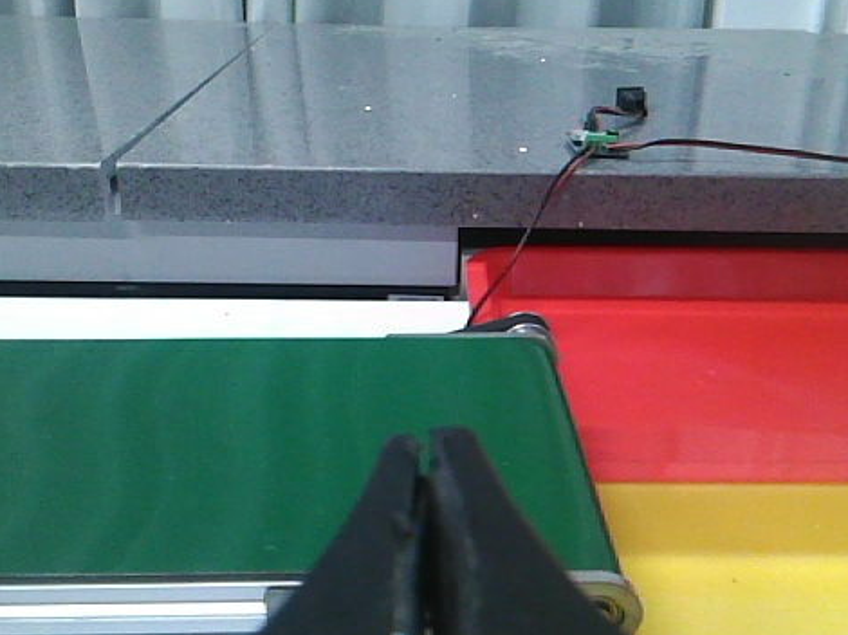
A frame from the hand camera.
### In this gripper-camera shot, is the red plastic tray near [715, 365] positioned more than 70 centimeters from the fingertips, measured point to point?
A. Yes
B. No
B

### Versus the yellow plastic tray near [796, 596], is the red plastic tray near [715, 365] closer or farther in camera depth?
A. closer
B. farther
B

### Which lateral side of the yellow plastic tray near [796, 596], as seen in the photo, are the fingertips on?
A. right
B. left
B

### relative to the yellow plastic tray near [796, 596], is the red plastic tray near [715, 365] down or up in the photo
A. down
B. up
B

